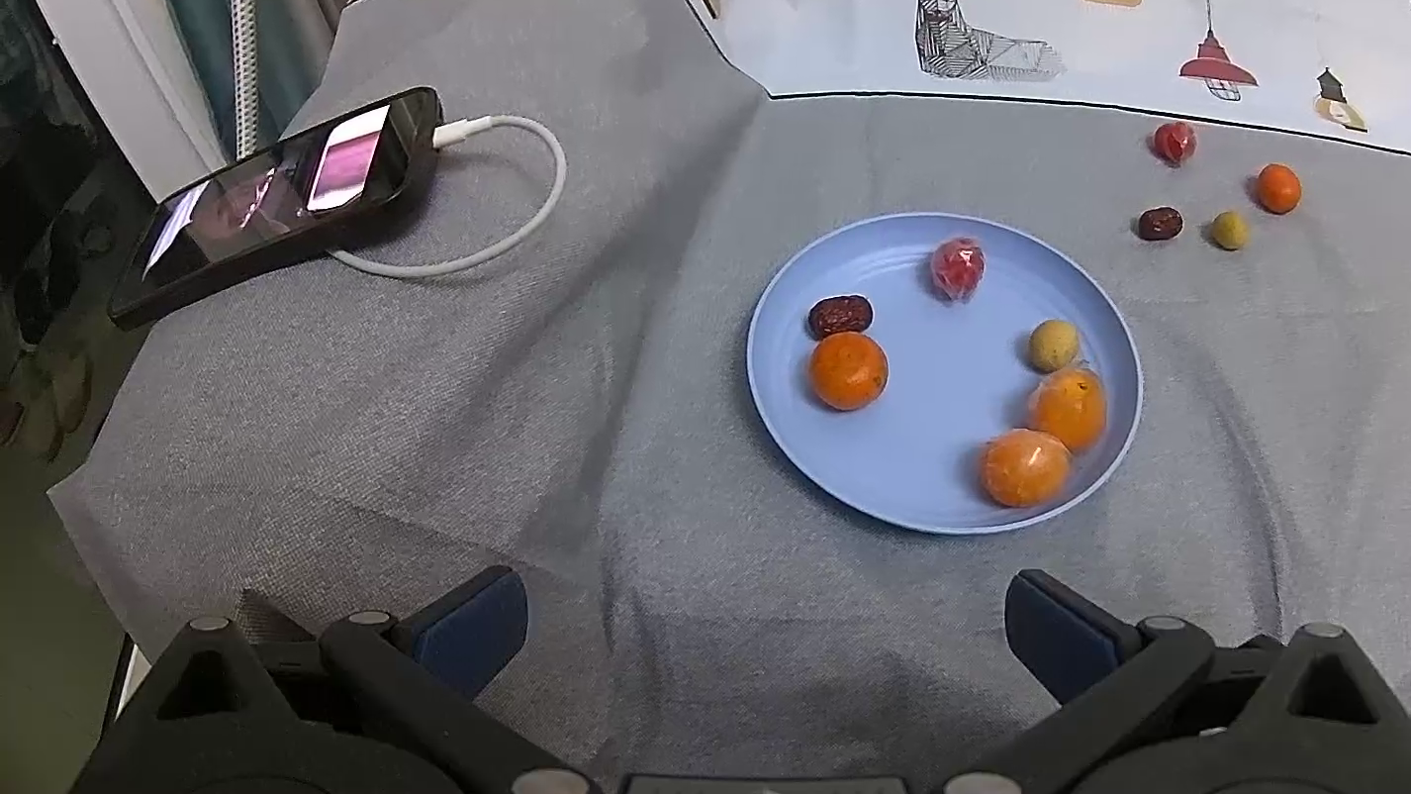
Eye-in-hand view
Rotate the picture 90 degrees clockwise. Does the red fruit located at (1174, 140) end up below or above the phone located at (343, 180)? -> below
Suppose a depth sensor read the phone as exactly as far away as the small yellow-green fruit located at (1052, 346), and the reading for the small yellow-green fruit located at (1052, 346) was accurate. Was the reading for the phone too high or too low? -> too high
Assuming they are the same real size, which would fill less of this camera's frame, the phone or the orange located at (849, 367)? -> the orange
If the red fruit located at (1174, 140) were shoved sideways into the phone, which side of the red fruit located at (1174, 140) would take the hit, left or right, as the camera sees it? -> left
